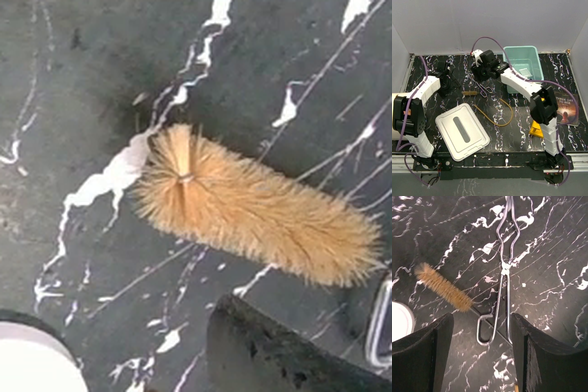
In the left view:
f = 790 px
Euclidean distance pixel (354, 229) to the brush at (260, 211):
3.9 cm.
estimated 3D distance, pixel (157, 117) to pixel (151, 309):
6.6 cm.
pixel (151, 309) camera depth:
24.9 cm.
camera range to pixel (354, 229):
24.5 cm.
the brush at (260, 211) depth estimate:
21.9 cm.
pixel (56, 37) distance from lens:
19.4 cm.
camera range gap pixel (186, 249) over pixel (120, 55):
4.1 cm.
Euclidean pixel (186, 249)–pixel (313, 124):
5.2 cm.
